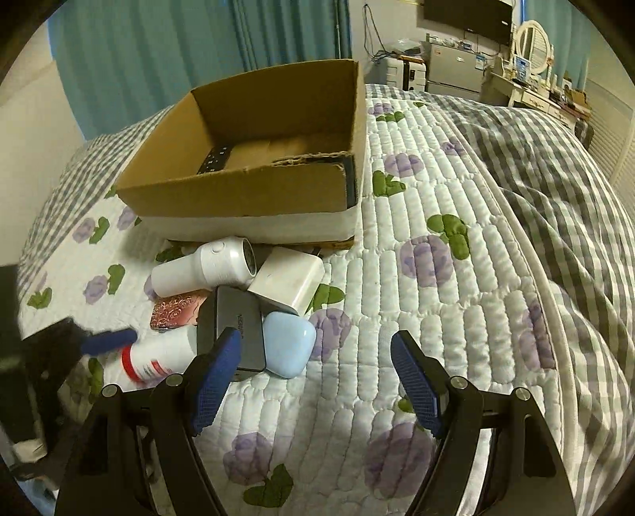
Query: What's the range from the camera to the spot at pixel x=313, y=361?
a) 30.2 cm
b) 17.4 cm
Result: b)
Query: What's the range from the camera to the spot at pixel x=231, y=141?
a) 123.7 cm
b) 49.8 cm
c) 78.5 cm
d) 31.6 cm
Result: d)
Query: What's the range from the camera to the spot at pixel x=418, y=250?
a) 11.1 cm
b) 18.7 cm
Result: b)
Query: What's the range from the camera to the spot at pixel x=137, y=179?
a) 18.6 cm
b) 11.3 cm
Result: a)
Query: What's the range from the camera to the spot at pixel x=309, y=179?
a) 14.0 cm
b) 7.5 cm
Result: a)
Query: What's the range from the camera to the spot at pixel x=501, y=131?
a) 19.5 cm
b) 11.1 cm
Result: a)
